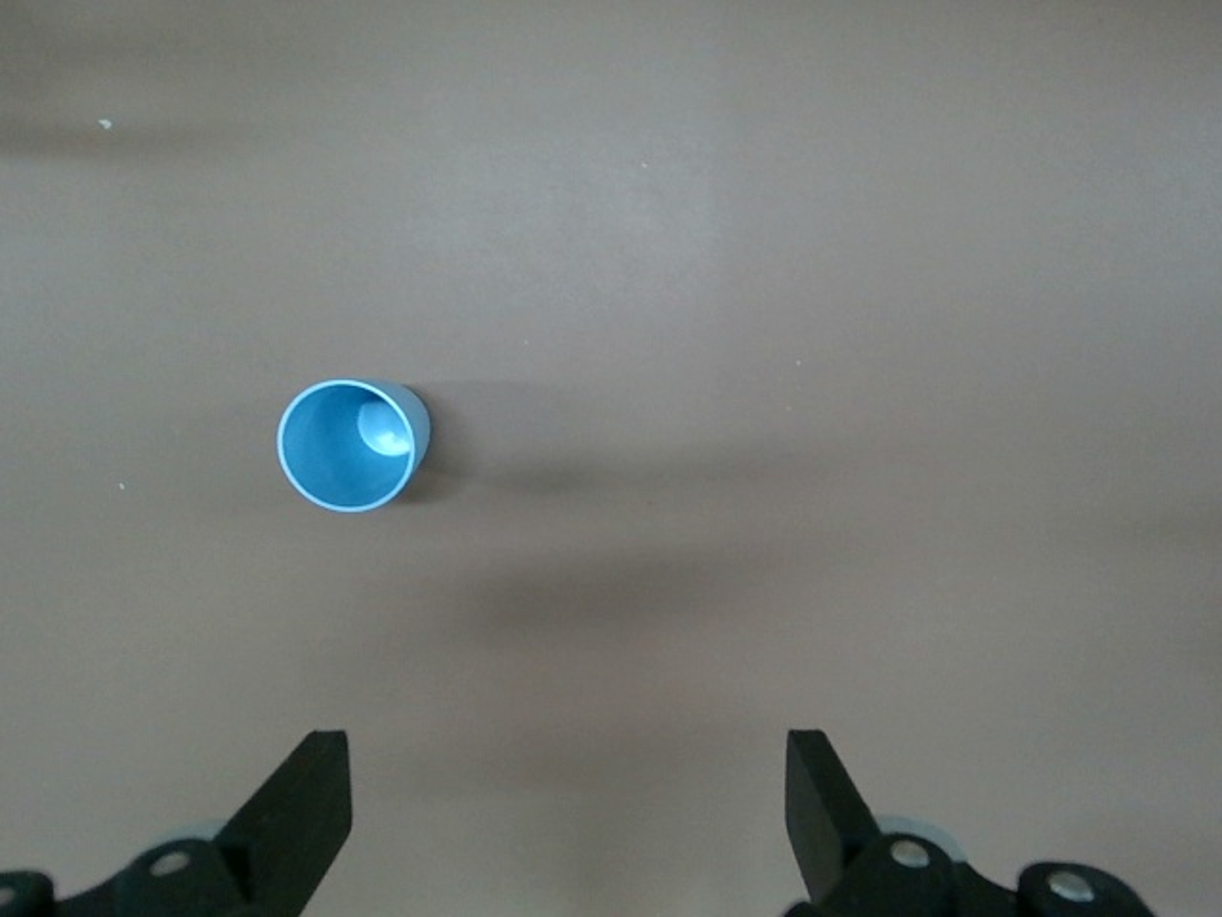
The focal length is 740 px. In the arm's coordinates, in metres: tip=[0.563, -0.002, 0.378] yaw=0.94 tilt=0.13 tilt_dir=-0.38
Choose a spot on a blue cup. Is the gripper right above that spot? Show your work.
Blue cup: pixel (354, 434)
Going straight down, the gripper lands at: (585, 439)
Error right in the picture ≈ -0.162 m
Error up in the picture ≈ 0.010 m
Picture right, in the arm's axes = (cos(yaw), sin(yaw)) = (cos(0.94), sin(0.94)) = (0.590, 0.808)
Picture up, in the arm's axes = (-sin(yaw), cos(yaw)) = (-0.808, 0.590)
Move = error right * picture right + error up * picture up = -0.162 * (0.590, 0.808) + 0.010 * (-0.808, 0.590) = (-0.104, -0.125) m
Target = tip + move = (0.563, -0.002) + (-0.104, -0.125) = (0.459, -0.127) m
Length of the move = sqrt((-0.104)^2 + (-0.125)^2) = 0.163 m
Lined up (within 0.02 m)? 0.163 >= 0.02, so no
